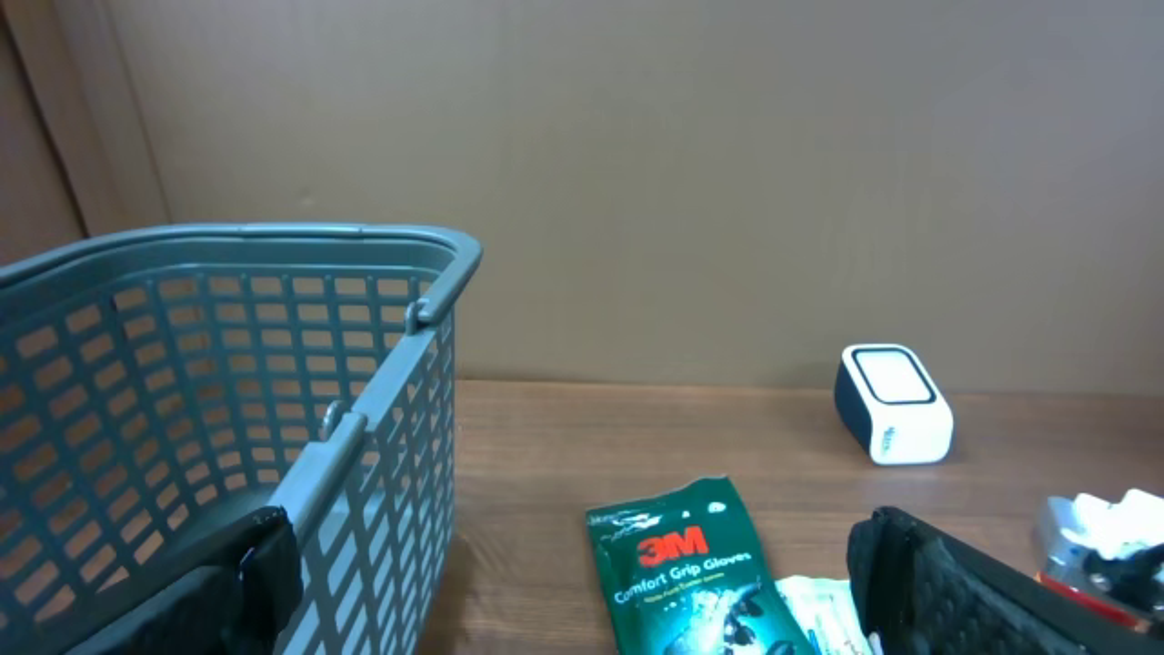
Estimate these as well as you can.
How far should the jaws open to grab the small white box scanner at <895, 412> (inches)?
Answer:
4.1 inches.
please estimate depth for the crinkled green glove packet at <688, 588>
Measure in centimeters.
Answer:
44.7 centimeters.
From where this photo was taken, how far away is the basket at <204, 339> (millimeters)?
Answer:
508 millimeters.
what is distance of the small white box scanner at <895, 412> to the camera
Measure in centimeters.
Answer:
61.6 centimeters.
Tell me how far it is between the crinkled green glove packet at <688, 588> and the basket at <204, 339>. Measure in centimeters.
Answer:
45.4 centimeters.
